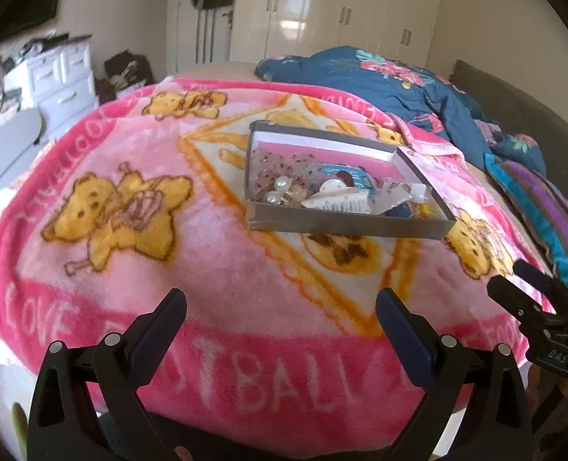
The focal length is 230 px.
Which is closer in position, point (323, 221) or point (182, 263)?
point (182, 263)

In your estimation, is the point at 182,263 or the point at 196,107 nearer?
the point at 182,263

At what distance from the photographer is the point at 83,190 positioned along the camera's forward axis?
24.5cm

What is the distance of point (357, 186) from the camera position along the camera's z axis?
0.350 meters

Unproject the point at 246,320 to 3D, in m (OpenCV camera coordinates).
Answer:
(-0.031, 0.074, 0.181)

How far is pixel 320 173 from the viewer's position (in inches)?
11.26

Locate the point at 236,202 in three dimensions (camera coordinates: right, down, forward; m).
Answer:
(-0.059, -0.036, 0.287)

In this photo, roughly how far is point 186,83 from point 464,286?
0.815m

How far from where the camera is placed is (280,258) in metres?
0.232

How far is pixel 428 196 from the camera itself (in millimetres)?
348

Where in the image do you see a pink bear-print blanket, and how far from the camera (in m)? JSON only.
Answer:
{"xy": [129, 252], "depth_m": 0.190}

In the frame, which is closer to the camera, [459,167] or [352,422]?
[352,422]

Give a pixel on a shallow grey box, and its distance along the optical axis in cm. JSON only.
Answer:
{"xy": [341, 225], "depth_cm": 25.9}

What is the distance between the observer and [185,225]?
0.788 feet

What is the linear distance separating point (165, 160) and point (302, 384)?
1.140 feet

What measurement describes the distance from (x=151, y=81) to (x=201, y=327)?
2.245 meters

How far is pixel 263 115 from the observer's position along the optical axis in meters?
0.501

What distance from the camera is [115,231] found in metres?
0.207

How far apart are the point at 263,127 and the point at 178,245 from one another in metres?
0.275
